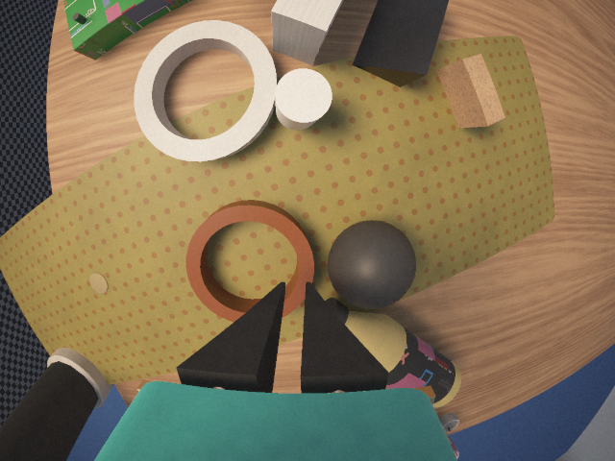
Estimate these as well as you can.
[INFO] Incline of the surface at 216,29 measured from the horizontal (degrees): 0
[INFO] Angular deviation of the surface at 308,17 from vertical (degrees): 89
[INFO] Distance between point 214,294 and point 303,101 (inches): 6.3
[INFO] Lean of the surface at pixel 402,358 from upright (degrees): 64
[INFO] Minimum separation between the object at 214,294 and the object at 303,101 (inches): 2.4
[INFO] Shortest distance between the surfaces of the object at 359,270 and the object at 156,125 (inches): 3.6
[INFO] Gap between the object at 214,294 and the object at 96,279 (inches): 3.9
